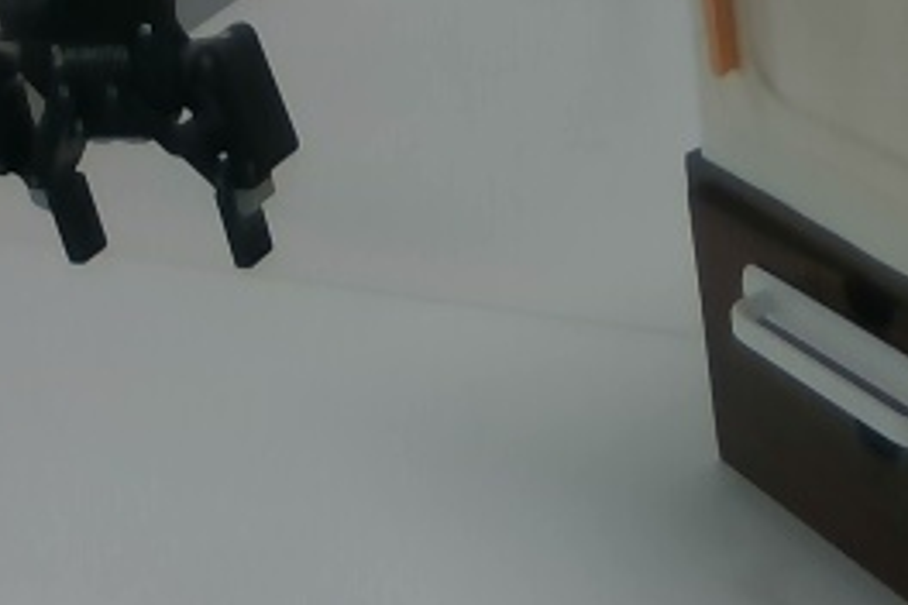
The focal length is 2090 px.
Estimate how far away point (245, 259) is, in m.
0.904
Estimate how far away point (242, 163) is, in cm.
87.4
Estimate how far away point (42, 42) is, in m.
0.851
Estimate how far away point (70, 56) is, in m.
0.884
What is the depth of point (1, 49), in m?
0.910
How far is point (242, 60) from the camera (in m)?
0.862
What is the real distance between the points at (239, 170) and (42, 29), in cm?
9.8
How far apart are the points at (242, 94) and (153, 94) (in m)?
0.043
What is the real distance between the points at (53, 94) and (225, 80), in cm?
8.5
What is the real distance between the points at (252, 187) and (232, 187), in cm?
0.9
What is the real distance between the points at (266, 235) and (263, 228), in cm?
0.4
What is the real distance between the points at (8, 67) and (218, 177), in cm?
11.2
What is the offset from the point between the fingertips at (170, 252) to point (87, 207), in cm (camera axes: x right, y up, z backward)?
-4.0, 2.2, -1.4
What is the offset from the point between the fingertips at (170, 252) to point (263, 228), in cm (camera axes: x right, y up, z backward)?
4.6, 0.8, 3.0
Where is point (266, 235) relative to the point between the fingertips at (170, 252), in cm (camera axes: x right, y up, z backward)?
4.8, 0.5, 3.1
